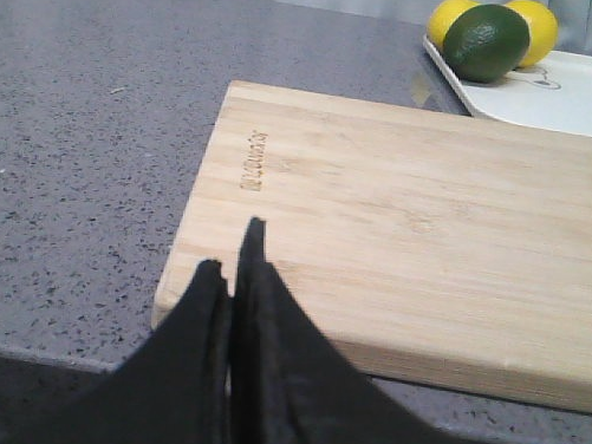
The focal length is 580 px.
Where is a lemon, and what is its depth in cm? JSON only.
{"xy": [541, 20], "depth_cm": 56.7}
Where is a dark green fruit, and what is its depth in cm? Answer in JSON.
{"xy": [486, 40], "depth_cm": 50.2}
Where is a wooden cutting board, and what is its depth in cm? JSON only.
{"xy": [444, 243], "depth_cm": 25.5}
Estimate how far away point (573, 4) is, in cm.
72.2
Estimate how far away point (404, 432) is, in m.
0.065
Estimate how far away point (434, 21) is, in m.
0.594
